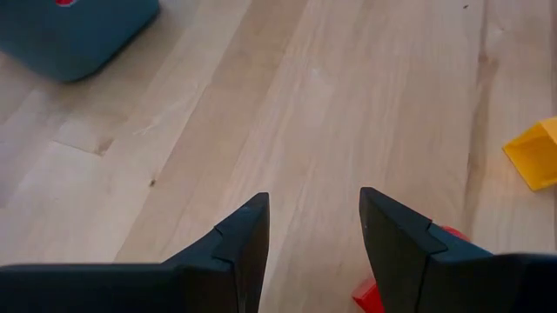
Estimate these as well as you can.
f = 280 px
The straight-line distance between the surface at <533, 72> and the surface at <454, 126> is 7.6 cm.
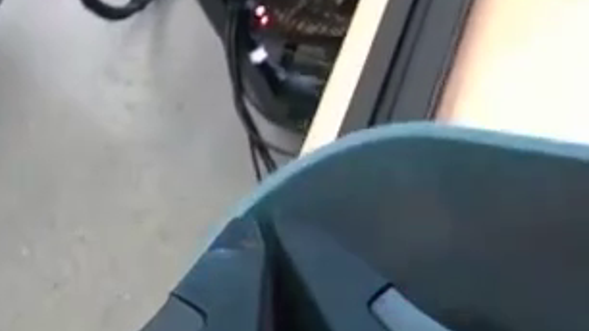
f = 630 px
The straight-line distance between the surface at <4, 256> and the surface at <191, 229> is 38.9 cm.
